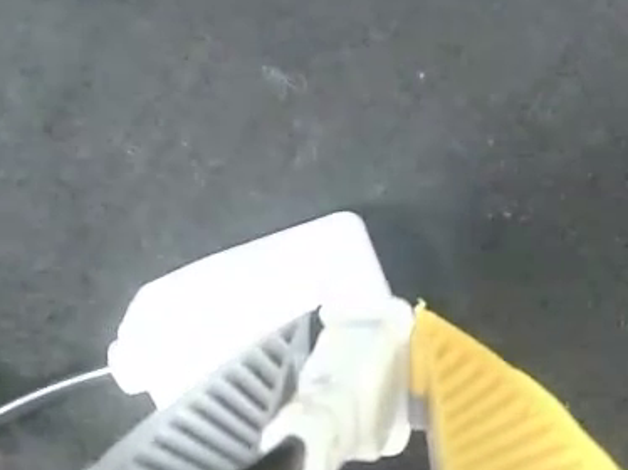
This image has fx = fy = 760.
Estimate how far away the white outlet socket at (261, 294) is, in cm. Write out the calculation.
Real size ≈ 5.5 cm
Edge pixels: (110, 366), (369, 244)
Size in pixels = sqrt((369 - 110)^2 + (366 - 244)^2) = 286 px
Distance = focal length * real size / size in pixels = 760 * 5.5 / 286 = 14.6 cm
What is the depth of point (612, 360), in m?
0.160
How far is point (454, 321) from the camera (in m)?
0.156
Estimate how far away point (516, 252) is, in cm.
14.9
